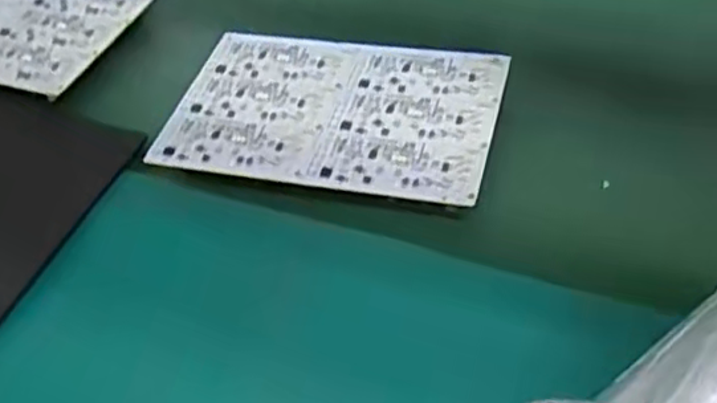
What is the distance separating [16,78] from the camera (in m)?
0.543

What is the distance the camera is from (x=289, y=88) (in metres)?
0.513

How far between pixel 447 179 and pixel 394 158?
1.42 inches

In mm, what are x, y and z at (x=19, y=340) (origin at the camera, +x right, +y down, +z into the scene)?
(-186, 76, 418)

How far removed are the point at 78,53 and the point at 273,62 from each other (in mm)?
149

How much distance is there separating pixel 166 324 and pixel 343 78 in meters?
0.198

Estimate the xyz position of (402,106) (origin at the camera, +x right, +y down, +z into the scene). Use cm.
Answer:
(2.8, -6.0, 48.9)

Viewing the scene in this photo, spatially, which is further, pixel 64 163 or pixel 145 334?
pixel 64 163

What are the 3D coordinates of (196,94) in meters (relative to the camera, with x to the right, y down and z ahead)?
(-0.109, -0.072, 0.516)

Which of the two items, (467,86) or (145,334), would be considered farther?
(467,86)

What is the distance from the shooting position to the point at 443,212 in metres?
0.447

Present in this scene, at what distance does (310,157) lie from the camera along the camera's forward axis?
18.40 inches

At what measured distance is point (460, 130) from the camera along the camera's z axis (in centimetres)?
46.9

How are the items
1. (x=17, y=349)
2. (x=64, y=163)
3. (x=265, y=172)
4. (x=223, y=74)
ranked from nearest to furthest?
(x=17, y=349) → (x=265, y=172) → (x=223, y=74) → (x=64, y=163)

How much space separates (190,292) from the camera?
1.438 ft

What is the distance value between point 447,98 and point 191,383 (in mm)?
233

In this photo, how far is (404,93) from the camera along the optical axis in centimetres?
49.6

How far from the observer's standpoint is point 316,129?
1.587ft

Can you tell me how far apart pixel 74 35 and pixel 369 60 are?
227 millimetres

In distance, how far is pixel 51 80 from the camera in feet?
1.769

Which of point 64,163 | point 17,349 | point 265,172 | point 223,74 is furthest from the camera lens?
point 64,163
